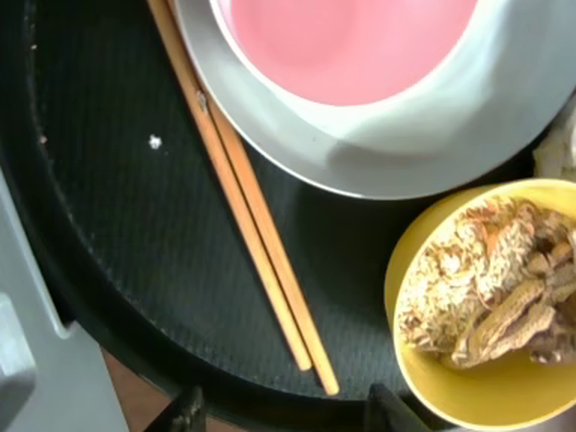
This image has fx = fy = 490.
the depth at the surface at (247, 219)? Around 0.228 m
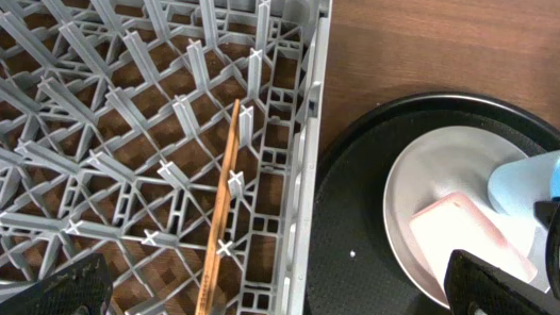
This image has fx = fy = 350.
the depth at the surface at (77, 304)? Around 0.081 m
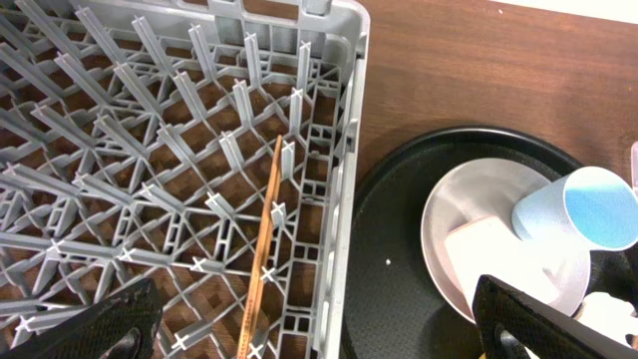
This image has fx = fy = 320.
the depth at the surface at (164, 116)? Around 0.365 m
